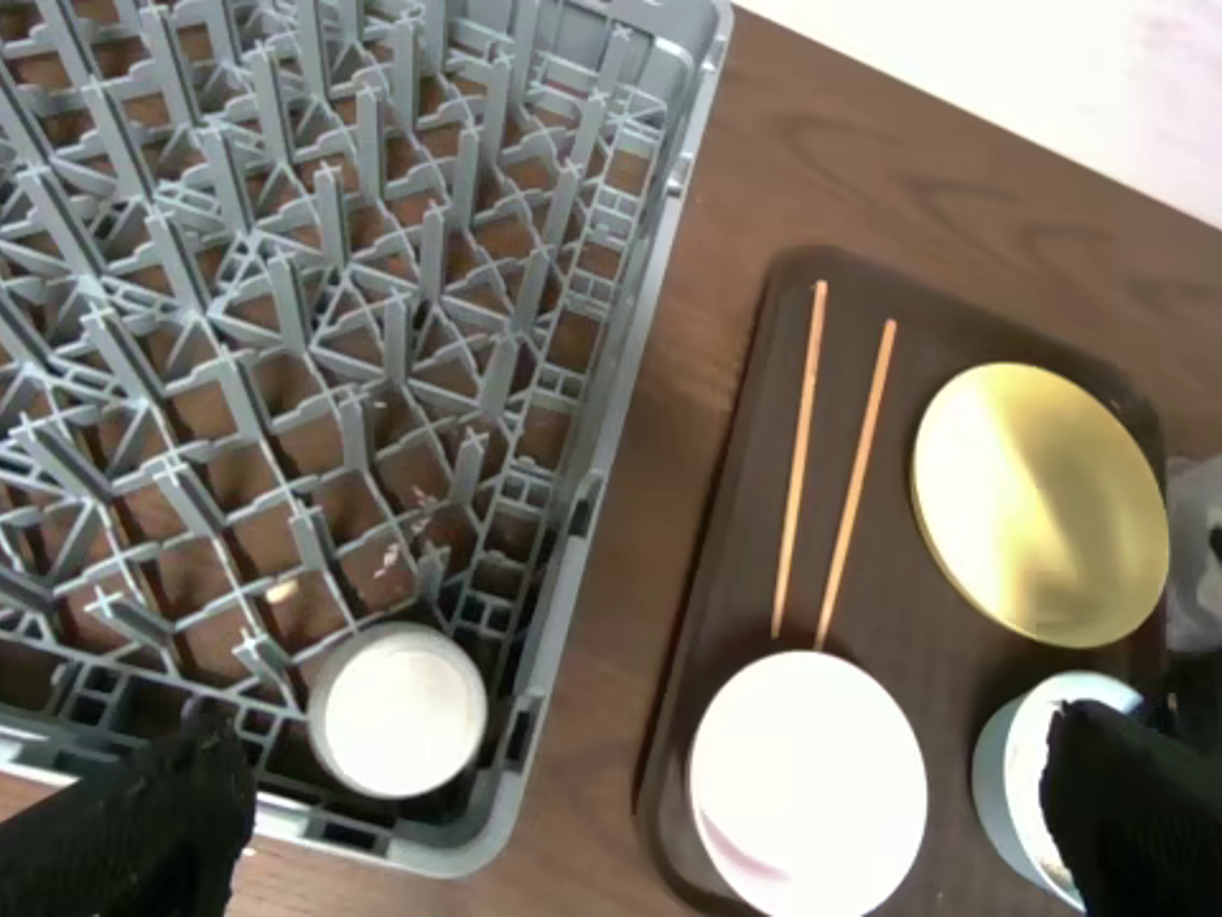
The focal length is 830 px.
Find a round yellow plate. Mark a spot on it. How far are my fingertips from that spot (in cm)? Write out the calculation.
Where the fingertips would meet: pixel (626, 752), depth ≈ 9.5 cm
Round yellow plate: pixel (1032, 480), depth ≈ 53.4 cm
Forward = object depth − fingertip depth = 53.4 − 9.5 = 43.9 cm
Right of the fingertips ≈ 25.9 cm
Down from the fingertips ≈ -2.1 cm
Distance = √(forward² + right² + down²) = √(43.9² + 25.9² + (-2.1)²) = 51.0 cm
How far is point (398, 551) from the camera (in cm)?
40.5
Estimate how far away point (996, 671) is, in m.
0.481
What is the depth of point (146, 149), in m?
0.450
